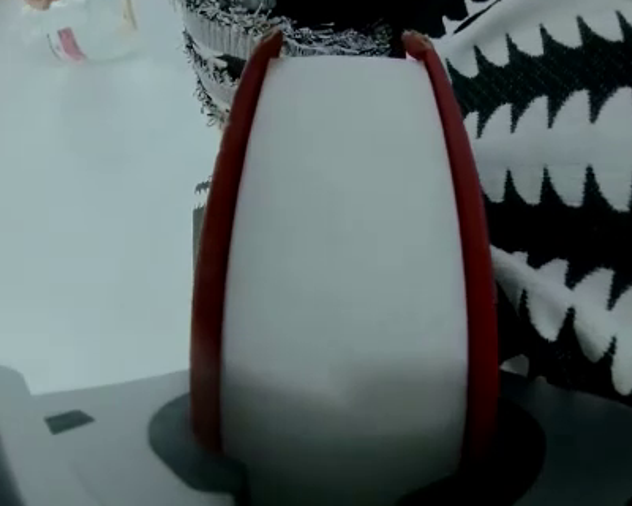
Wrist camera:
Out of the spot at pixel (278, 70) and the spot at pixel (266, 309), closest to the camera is the spot at pixel (266, 309).
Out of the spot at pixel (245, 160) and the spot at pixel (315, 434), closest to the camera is the spot at pixel (315, 434).
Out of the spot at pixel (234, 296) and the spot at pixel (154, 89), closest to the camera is the spot at pixel (234, 296).
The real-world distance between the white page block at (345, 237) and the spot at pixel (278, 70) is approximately 0.079m.
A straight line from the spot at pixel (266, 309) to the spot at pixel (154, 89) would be 0.829m long.
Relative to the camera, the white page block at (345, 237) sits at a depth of 0.066m.
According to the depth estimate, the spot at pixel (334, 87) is 0.080m from the camera.
